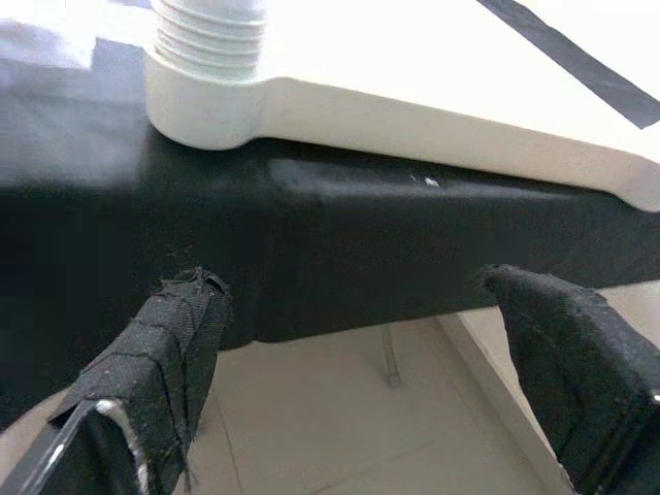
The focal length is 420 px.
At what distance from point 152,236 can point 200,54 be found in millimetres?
85

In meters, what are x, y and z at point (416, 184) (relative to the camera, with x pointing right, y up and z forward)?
(0.052, 0.037, 0.259)

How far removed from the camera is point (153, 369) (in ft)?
0.214

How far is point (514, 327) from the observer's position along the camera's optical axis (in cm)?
9.3

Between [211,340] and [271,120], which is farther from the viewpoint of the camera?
[271,120]

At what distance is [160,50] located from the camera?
7.15 inches

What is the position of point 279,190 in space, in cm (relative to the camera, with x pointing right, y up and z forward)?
(-2.8, 2.8, 21.9)

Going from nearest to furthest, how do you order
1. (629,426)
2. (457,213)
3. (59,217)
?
(629,426) → (59,217) → (457,213)

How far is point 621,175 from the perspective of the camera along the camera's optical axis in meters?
0.318

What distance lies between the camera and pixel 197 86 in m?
0.183

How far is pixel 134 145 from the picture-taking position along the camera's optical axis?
21.0 centimetres

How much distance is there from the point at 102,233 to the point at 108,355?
5.60 inches

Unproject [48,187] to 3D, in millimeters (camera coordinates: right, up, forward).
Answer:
(-119, 24, 174)

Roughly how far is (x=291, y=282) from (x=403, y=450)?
739 millimetres

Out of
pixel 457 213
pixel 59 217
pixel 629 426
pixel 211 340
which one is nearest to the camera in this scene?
pixel 629 426

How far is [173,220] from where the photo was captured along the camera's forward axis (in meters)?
0.197

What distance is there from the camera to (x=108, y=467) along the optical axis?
2.39 inches

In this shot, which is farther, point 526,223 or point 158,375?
point 526,223

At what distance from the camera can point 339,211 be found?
0.229 m

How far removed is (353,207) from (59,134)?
15.0 cm

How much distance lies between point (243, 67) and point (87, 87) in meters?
0.113

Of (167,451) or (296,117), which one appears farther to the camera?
(296,117)

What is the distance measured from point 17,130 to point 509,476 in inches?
39.76
